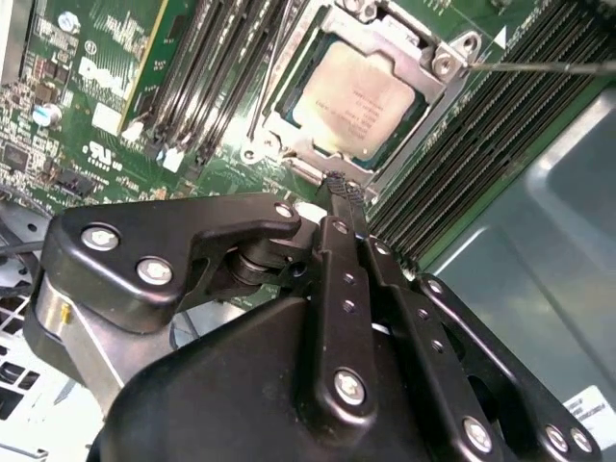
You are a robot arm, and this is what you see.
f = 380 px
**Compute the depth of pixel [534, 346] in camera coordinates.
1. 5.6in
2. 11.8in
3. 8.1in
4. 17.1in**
1. 5.6in

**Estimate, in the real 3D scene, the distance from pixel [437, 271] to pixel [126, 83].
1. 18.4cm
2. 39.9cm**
1. 18.4cm

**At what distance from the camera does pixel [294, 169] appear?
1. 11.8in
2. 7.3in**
2. 7.3in

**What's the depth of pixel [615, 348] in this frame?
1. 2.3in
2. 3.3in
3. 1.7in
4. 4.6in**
4. 4.6in

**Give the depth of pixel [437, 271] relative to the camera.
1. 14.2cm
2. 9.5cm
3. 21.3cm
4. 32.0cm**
3. 21.3cm

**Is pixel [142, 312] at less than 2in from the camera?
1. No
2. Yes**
1. No

